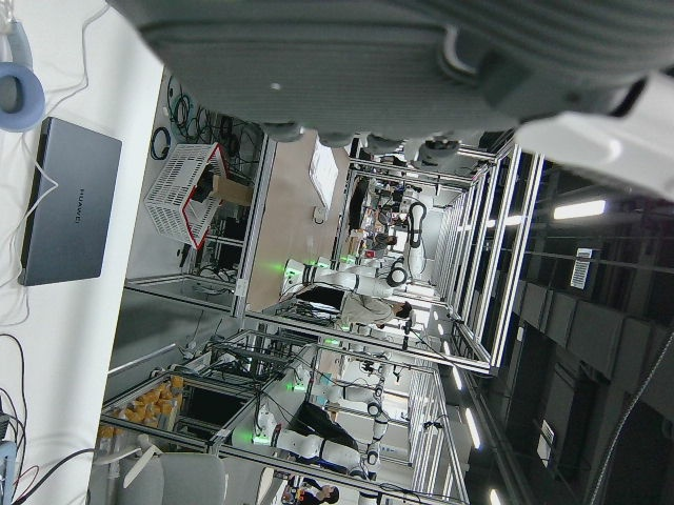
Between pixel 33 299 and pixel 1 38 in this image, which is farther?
pixel 33 299

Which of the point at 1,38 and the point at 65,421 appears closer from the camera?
the point at 1,38

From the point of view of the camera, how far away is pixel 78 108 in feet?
2.957

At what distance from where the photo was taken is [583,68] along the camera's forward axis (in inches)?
3.21

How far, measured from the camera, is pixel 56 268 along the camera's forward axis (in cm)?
91.8

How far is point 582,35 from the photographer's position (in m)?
0.077

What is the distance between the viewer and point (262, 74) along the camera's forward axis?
106mm

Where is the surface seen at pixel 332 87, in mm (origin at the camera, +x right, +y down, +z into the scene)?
(-1, -36, 107)

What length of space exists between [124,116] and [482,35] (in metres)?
1.041

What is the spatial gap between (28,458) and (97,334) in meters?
0.263

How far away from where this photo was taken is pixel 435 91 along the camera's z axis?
0.346ft

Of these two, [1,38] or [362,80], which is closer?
[362,80]

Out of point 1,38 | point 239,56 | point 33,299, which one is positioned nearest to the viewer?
point 239,56

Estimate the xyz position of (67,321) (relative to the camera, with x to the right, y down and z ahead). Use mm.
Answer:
(-537, 141, 965)

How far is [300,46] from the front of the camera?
0.095 m

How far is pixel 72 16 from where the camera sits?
0.860 meters

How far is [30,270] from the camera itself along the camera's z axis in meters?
0.879

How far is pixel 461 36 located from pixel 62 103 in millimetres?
970

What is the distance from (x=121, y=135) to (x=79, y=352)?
0.454m

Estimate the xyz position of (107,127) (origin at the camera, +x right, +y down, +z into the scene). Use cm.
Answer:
(-45.5, -24.2, 95.9)

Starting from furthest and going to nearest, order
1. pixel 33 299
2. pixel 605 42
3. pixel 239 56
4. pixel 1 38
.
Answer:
pixel 33 299, pixel 1 38, pixel 239 56, pixel 605 42

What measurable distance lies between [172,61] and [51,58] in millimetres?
915

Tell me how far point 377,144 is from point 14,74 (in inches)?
30.98
